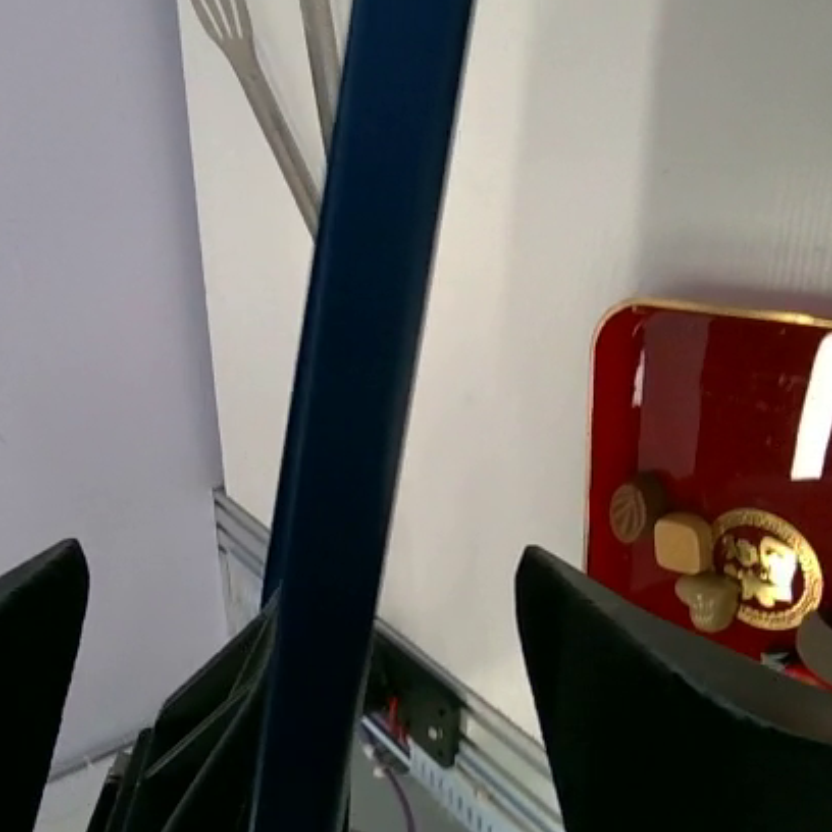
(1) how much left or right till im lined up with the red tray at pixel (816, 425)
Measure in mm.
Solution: right 203
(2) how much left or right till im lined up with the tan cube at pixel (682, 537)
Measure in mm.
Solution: right 173
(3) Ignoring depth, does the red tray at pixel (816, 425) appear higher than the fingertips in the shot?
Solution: yes
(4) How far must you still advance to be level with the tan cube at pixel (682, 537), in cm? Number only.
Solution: 12.8
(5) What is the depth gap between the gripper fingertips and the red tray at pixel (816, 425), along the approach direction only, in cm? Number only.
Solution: 13.1
